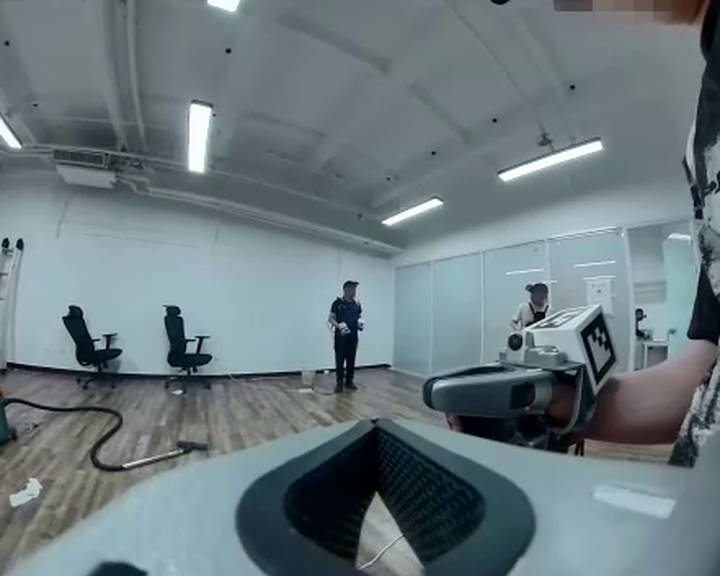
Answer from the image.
Between the surface at (x=578, y=212) and the surface at (x=275, y=227), which is further from where the shot was taken? Reply in plain English. The surface at (x=275, y=227) is deeper.
What is the distance between the camera and the surface at (x=193, y=229)? Use cm. Reply in plain English. The depth is 364 cm.
distance camera the surface at (x=152, y=240)
Use cm. Reply in plain English. It's roughly 325 cm from the lens.
Kindly provide the distance between the surface at (x=578, y=212) and the surface at (x=275, y=227). Use cm. Reply in plain English. Best guess: 494 cm.
Determine whether the surface at (x=190, y=320) is positioned farther from the camera than the surface at (x=395, y=240). Return a boolean. false
